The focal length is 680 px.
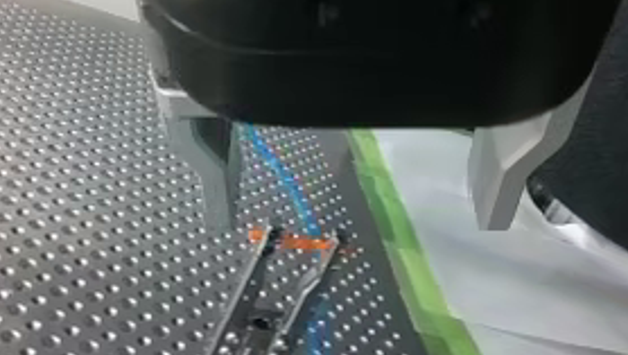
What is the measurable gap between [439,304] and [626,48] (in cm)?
47.6

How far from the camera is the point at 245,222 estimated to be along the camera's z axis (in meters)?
0.538

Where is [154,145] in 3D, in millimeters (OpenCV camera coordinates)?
(-137, -27, 587)

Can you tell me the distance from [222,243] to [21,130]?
0.180 metres

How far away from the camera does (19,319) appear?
36.9 cm

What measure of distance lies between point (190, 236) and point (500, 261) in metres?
0.328

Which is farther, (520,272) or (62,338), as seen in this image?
(520,272)

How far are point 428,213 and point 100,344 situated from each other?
0.398 meters

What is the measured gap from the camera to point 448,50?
85mm

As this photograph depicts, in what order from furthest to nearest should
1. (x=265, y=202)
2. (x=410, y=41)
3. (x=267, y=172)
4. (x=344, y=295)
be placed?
(x=267, y=172)
(x=265, y=202)
(x=344, y=295)
(x=410, y=41)

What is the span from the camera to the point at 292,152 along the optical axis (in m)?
0.683

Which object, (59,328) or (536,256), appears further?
(536,256)

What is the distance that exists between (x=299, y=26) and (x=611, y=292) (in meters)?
0.719

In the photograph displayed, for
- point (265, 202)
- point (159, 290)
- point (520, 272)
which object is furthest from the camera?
point (520, 272)

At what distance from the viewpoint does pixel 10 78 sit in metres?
0.588

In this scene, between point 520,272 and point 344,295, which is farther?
point 520,272

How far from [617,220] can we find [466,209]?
0.745 ft

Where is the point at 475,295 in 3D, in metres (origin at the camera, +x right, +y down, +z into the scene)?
(0.138, 0.100, 0.588)

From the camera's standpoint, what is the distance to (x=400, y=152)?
80.2 centimetres

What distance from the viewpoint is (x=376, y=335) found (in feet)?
1.576

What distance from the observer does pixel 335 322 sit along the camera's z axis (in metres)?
0.476

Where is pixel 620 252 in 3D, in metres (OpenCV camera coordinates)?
(0.371, 0.090, 0.839)

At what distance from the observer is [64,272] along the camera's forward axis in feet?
1.368
